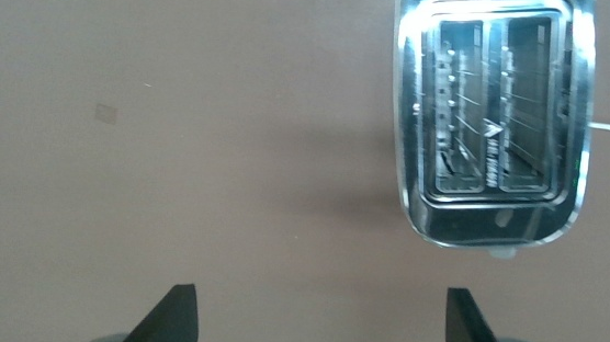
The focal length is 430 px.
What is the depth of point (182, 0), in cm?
52.6
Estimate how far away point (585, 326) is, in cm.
56.8
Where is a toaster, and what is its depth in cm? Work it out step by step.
Pixel: (499, 92)
Edge pixels: (394, 96), (591, 100)
Size in pixels = √((591 − 394)² + (100 − 96)²) = 197 px
True size ≈ 15.8 cm
Depth = focal length × true size / size in pixels = 430 × 15.8 / 197 = 34.5 cm
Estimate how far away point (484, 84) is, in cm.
34.1
